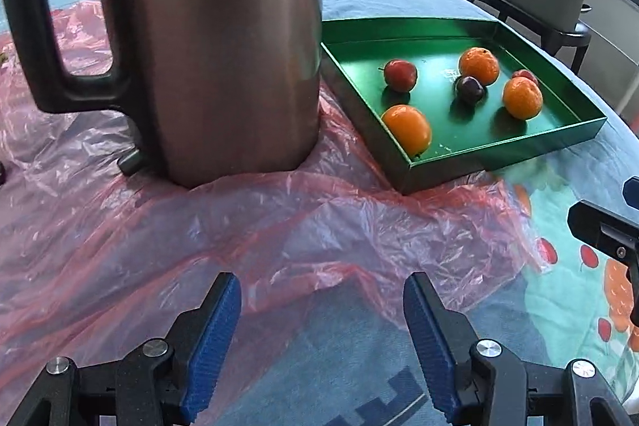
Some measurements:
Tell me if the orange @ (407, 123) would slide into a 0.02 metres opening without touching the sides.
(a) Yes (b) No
(b)
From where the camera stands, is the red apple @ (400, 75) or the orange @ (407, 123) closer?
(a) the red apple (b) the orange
(b)
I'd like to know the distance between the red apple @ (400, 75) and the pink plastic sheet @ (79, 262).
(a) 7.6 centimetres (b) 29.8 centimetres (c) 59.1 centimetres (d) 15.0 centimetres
(b)
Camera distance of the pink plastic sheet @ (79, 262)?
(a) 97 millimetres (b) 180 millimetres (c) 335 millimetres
(b)
